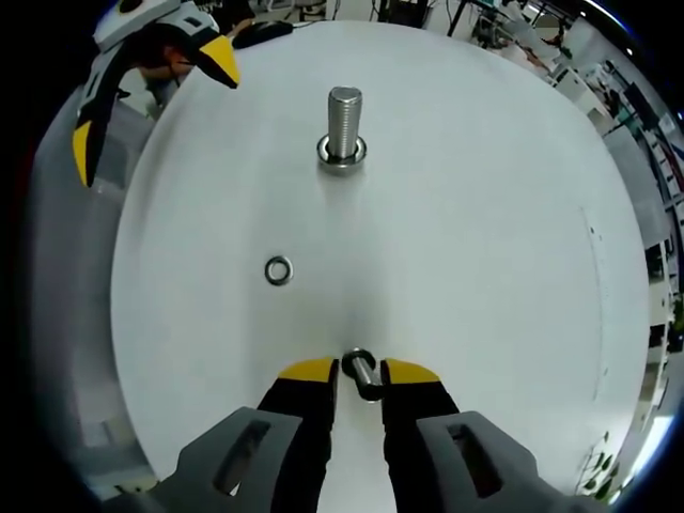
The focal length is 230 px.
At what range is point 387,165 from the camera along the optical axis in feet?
0.543

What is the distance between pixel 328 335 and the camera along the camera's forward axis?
0.135 m

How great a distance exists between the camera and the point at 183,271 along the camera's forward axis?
0.450 feet

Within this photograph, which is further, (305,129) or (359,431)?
(305,129)

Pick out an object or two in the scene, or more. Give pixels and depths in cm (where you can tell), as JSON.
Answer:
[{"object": "small bolt", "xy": [361, 374]}, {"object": "washer", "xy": [342, 152], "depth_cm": 14.0}]

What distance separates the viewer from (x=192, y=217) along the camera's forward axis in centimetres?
14.7

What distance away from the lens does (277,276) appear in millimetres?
141

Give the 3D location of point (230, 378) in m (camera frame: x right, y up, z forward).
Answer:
(-0.081, -0.079, 0.124)

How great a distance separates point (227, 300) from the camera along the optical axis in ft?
0.445

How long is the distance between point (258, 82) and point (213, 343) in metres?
0.272

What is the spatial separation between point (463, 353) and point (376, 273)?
0.085m

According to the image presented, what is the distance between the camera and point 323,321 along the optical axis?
0.450ft

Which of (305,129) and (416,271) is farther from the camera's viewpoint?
(305,129)

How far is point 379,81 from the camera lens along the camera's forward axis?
0.636 ft

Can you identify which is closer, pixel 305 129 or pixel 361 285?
pixel 361 285

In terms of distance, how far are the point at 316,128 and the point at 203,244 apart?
13.2cm

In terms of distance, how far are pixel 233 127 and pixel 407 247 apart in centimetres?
19.2

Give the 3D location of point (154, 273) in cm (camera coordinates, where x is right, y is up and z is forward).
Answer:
(-16.0, -0.9, 13.5)
